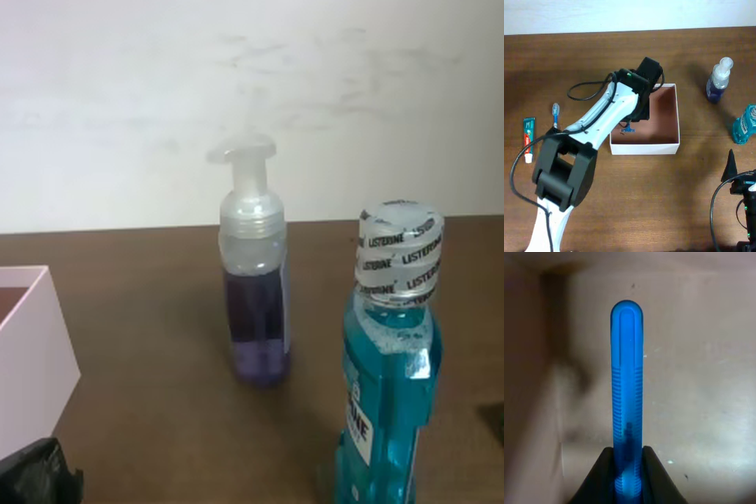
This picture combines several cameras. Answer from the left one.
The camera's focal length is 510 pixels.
- Question for the scene: gripper goes 50 cm ahead in its facing direction — is the purple pump bottle @ column 256, row 297 still beyond it? Reply YES or NO.
- NO
- Give the straight-line distance between the teal mouthwash bottle @ column 387, row 408 and the tool tip. I need it in cm.
- Roughly 10.6 cm.
- Left or right of the claw is the purple pump bottle @ column 256, row 297?
- left
